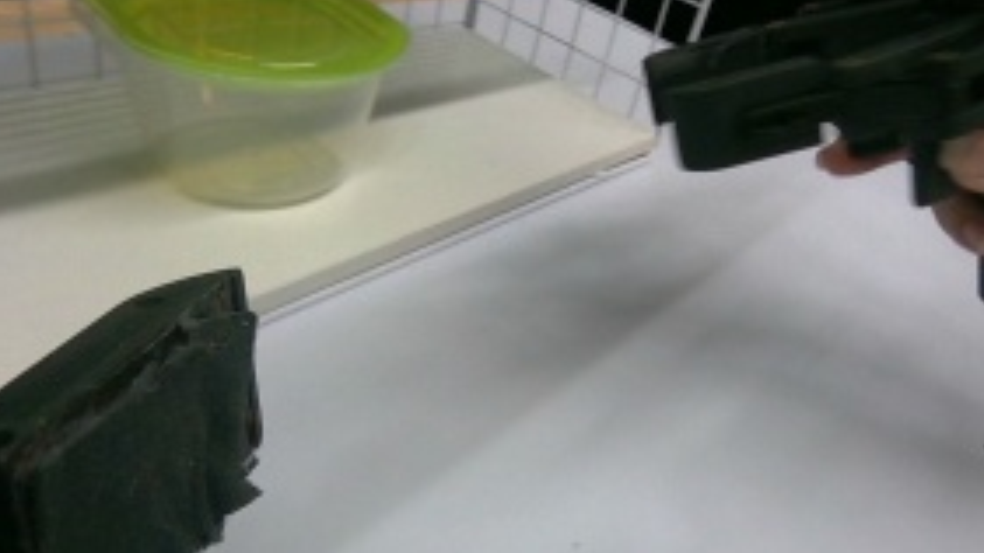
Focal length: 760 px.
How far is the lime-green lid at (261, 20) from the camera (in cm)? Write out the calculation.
Physical size ≈ 10.6 cm
Endpoints: (87, 3), (407, 35)
Apparent size = sqrt((407 - 87)^2 + (35 - 3)^2) = 322 px
Depth = focal length * physical size / apparent size = 760 * 10.6 / 322 = 25.0 cm
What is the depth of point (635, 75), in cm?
52.2
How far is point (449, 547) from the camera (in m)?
0.210
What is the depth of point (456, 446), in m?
0.239
